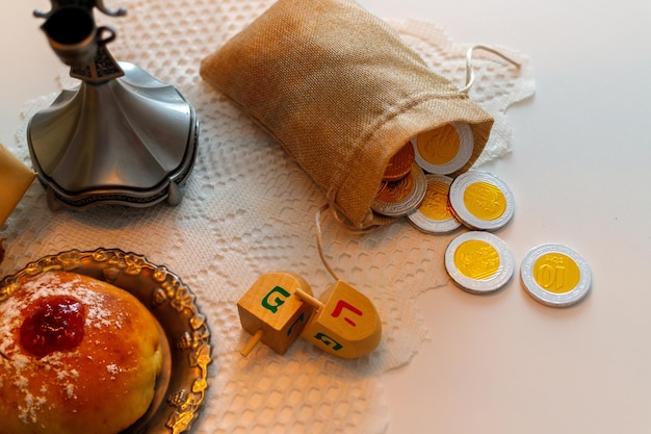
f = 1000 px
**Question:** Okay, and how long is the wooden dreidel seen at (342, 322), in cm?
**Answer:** Approx. 4.6 cm

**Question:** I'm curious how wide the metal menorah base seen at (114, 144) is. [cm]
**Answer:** Approx. 8.6 cm

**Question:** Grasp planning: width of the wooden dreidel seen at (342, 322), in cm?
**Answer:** Approx. 3.2 cm

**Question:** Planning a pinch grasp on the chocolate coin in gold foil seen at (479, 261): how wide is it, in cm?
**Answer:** Approx. 3.7 cm

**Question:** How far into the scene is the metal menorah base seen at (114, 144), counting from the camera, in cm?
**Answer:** Approx. 50.4 cm

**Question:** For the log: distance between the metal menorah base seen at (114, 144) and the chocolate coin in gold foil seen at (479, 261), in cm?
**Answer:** Approx. 19.7 cm

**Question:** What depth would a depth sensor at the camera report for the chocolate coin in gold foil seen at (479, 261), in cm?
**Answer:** Approx. 51.9 cm

